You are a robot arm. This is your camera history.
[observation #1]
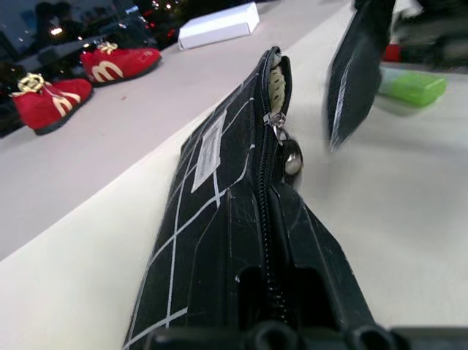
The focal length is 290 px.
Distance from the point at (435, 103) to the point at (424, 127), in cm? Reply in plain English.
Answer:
A straight line from the point at (424, 127) to the point at (435, 103) would be 3.6 cm long.
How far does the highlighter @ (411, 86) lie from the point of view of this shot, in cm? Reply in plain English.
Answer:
The camera sees the highlighter @ (411, 86) at a depth of 22.6 cm.
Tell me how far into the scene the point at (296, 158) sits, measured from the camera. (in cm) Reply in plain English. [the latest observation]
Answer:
Seen from the camera, the point at (296, 158) lies at a depth of 12.2 cm.
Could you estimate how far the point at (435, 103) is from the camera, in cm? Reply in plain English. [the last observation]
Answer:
The depth of the point at (435, 103) is 22.6 cm.
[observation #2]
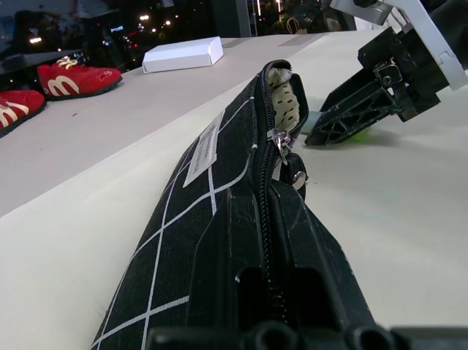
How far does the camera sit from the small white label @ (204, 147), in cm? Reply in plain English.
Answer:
By my estimate, the small white label @ (204, 147) is 17.2 cm from the camera.
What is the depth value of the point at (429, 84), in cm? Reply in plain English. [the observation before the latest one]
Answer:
The distance from the camera to the point at (429, 84) is 22.1 cm.
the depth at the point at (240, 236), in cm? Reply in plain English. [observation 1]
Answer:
Seen from the camera, the point at (240, 236) lies at a depth of 6.6 cm.
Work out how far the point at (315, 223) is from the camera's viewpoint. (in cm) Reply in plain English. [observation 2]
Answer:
Along the camera's viewing axis, the point at (315, 223) is 7.1 cm out.
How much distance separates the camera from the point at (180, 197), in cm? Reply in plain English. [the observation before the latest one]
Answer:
Measured from the camera, the point at (180, 197) is 16.8 cm away.
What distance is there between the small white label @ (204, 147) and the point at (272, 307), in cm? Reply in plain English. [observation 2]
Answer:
Measured in 3D, the distance from the small white label @ (204, 147) to the point at (272, 307) is 12.1 cm.
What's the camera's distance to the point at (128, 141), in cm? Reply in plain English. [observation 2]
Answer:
From the lens, the point at (128, 141) is about 37.4 cm away.
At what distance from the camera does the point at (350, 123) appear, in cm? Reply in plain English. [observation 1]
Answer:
From the lens, the point at (350, 123) is about 12.6 cm away.
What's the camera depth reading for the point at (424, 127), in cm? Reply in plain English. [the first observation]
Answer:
The point at (424, 127) has a depth from the camera of 20.9 cm.
